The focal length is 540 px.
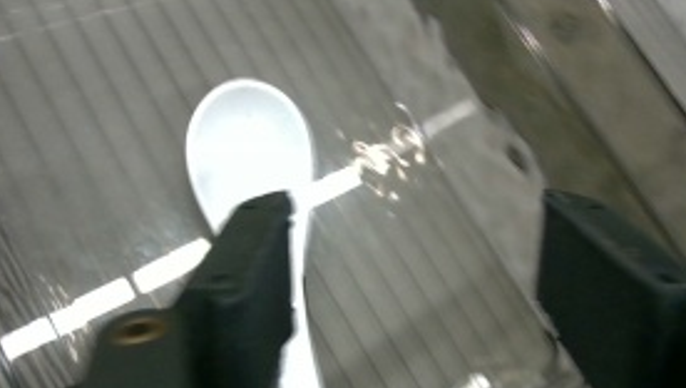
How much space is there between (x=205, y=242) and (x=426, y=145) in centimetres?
9.8

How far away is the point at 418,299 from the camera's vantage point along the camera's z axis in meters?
0.20

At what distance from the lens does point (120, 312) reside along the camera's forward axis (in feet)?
0.57

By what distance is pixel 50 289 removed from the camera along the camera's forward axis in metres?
0.17

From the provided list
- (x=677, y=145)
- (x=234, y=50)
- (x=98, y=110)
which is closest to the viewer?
(x=677, y=145)

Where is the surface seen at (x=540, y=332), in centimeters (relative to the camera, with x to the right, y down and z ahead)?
(7.8, 5.5, 20.9)

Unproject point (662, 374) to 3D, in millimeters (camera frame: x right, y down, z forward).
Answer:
(44, 25, 71)

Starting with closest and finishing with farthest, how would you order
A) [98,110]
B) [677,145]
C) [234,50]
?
[677,145] → [98,110] → [234,50]

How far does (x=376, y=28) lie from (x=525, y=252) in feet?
0.38

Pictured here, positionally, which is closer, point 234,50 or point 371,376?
point 371,376

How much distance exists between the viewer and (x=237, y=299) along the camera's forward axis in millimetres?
71

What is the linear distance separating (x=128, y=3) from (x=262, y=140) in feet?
0.28

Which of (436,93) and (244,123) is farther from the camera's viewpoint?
(436,93)

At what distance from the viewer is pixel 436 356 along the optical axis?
194 mm

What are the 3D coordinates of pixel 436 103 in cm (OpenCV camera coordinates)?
(4.1, -3.9, 23.1)

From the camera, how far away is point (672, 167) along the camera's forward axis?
17.3 cm

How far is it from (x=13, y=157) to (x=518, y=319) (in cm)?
18.9

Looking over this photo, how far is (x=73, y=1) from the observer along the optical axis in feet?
0.68

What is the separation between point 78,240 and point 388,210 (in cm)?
10.9

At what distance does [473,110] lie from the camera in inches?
9.40

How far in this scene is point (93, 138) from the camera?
0.627ft

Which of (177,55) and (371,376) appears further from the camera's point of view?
(177,55)

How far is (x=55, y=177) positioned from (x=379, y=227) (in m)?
0.11
